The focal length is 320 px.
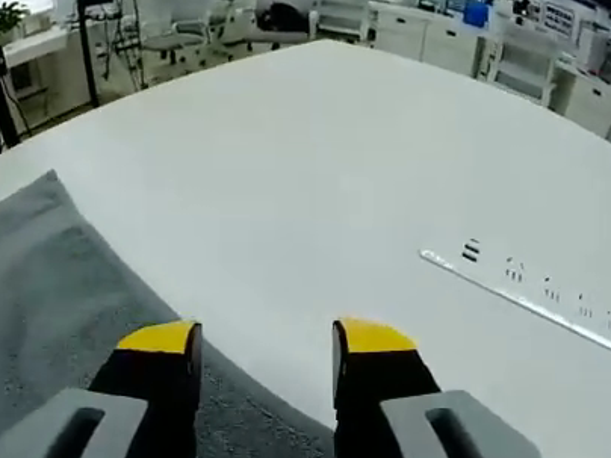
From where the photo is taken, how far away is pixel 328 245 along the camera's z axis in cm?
22.9

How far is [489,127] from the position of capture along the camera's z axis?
0.419 m

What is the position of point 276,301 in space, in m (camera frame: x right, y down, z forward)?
(-0.017, 0.044, 0.191)

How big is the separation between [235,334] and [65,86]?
2930 millimetres

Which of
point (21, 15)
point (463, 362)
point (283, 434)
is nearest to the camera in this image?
point (283, 434)

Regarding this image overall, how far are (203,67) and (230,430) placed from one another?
3.337 meters

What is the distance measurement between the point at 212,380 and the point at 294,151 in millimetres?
233

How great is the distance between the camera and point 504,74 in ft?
5.814

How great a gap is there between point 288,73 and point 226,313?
0.462 meters

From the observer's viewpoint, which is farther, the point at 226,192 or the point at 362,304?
the point at 226,192

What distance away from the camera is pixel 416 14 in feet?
6.353

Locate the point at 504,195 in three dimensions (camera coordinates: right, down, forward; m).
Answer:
(0.212, -0.026, 0.292)

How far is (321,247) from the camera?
0.228 meters

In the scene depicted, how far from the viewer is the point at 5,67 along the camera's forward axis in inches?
13.32

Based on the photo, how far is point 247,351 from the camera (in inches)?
6.53

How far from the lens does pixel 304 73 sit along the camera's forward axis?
51.7 centimetres

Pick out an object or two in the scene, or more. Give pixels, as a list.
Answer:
- recessed socket strip [534, 298]

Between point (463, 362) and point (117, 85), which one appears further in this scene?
point (117, 85)
